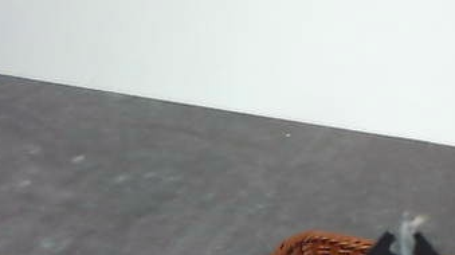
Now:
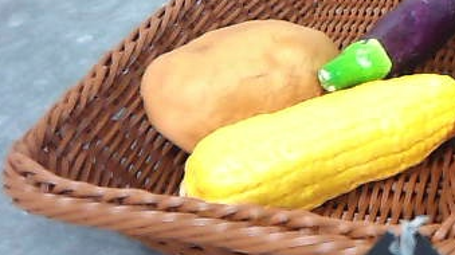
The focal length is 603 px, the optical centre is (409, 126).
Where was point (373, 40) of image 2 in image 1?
out of view
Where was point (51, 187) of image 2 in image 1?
out of view
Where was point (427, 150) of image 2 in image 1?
out of view
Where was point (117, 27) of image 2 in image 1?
out of view
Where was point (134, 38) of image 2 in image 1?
out of view
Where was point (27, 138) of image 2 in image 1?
out of view
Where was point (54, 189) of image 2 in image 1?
out of view
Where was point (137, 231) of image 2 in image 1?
out of view
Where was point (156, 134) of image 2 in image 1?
out of view
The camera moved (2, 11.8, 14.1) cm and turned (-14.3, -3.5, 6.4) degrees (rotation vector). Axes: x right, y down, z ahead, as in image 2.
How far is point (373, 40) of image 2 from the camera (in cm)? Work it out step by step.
In image 1: out of view, so can't triangulate
Estimated depth ≈ 27.8 cm
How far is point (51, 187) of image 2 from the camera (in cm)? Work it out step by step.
In image 1: out of view, so can't triangulate
Estimated depth ≈ 20.8 cm
